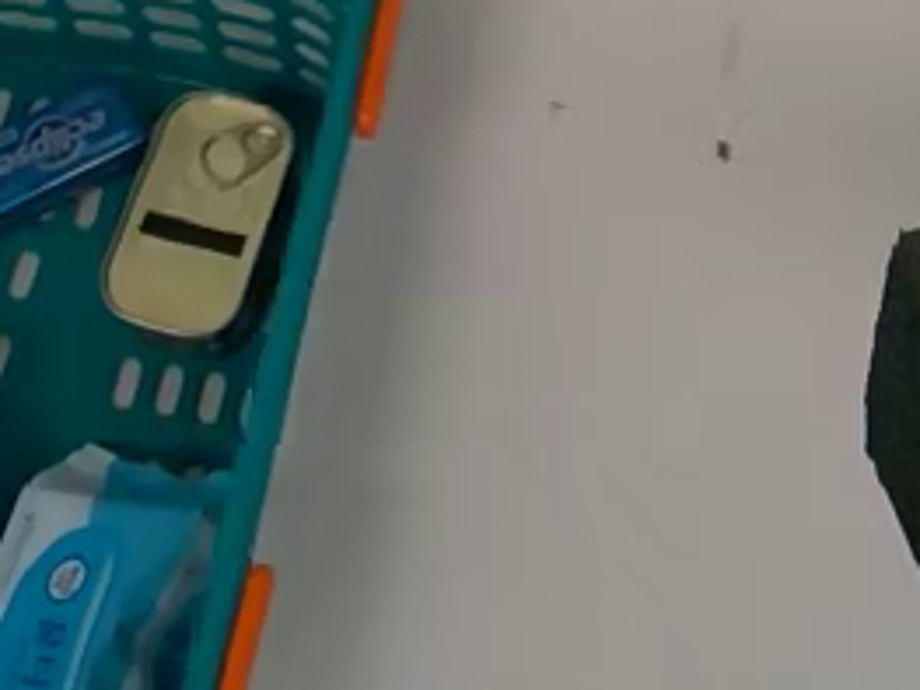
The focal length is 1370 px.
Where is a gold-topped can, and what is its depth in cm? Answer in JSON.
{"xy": [204, 218], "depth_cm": 54.5}
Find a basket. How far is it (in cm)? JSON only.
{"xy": [274, 348], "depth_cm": 36.8}
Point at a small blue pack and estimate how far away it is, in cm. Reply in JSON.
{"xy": [57, 152], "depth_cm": 58.1}
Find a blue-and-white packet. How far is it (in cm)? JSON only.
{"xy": [78, 667], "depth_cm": 45.8}
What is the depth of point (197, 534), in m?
0.485
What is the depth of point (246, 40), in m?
0.580
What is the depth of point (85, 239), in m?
0.589
